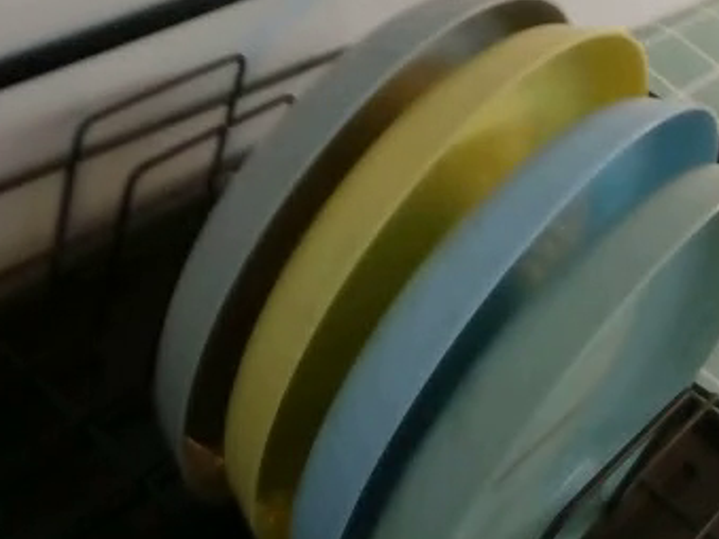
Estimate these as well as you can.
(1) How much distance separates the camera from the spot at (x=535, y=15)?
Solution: 386 millimetres
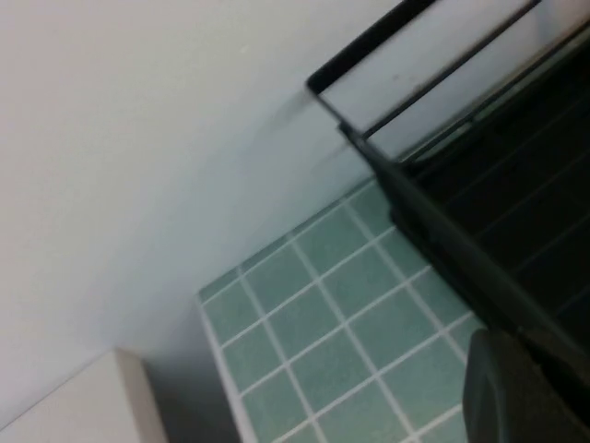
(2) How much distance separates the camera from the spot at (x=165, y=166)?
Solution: 373 millimetres
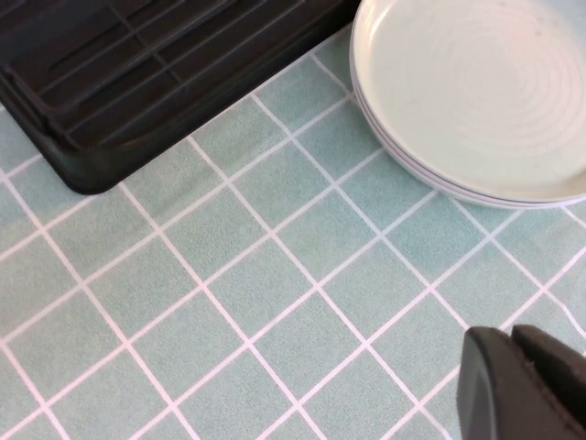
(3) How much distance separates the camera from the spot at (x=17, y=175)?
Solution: 337 millimetres
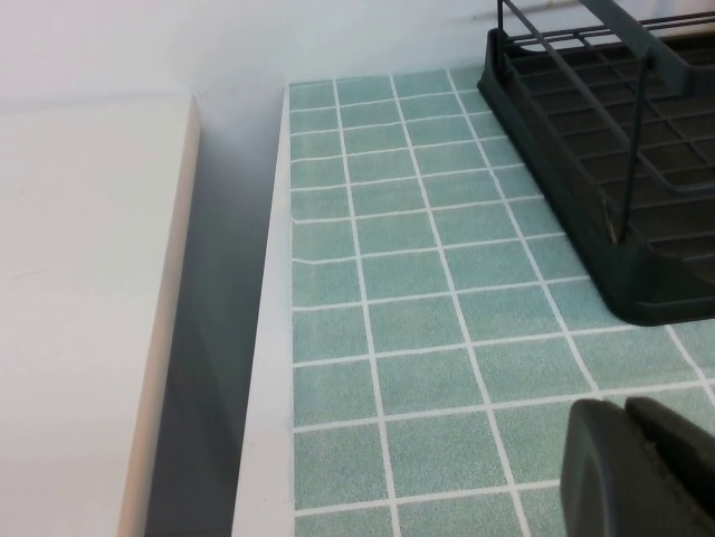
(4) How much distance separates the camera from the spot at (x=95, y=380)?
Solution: 353 millimetres
